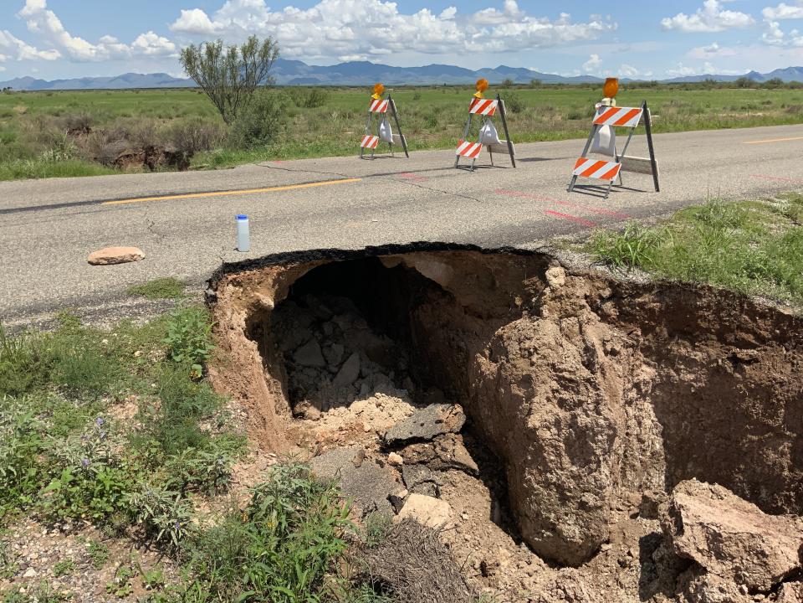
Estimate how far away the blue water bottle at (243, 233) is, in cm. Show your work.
Edge pixels: (242, 214), (243, 252)
Physical size ≈ 35.5 cm
Apparent size = √((243 - 242)² + (252 - 214)²) = 38 px
Focal length ≈ 600 px
Depth = focal length × physical size / apparent size = 600 × 35.5 / 38 = 560.5 cm
